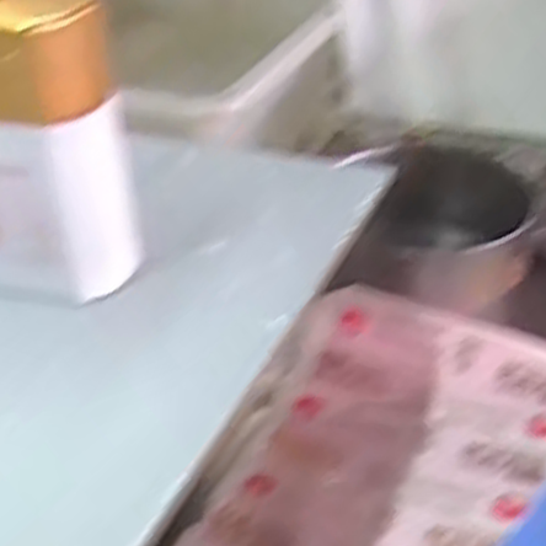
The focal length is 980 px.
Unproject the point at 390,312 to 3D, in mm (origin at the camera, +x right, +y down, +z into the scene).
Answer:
(69, 24, 578)

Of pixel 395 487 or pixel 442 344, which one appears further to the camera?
pixel 442 344

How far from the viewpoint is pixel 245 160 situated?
1.884ft

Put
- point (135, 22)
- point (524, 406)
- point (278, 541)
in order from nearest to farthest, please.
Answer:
point (278, 541) < point (524, 406) < point (135, 22)

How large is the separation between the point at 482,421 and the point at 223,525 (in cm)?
16.0

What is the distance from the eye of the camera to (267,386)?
1.856ft

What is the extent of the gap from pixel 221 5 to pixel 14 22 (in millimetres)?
698

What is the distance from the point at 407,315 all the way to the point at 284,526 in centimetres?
15.3

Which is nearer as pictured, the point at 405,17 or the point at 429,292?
the point at 429,292

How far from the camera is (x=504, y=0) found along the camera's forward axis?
79.5 centimetres

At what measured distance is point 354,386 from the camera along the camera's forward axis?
576 mm

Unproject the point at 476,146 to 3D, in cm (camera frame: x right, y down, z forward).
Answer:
(13.2, -8.2, 64.1)

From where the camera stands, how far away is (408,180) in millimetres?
651

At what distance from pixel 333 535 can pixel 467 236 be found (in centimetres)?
24.7

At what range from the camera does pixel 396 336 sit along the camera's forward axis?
1.906 feet

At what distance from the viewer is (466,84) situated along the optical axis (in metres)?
0.80

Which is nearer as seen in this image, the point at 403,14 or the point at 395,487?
the point at 395,487

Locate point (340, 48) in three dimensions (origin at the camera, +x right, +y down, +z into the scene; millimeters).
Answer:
(51, -172, 758)

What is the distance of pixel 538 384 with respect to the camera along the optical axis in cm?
57.4

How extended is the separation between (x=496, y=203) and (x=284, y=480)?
237 millimetres

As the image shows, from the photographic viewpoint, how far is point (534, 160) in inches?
24.21

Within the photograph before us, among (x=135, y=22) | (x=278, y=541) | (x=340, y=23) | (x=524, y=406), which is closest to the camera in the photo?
(x=278, y=541)

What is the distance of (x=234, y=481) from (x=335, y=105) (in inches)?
11.84
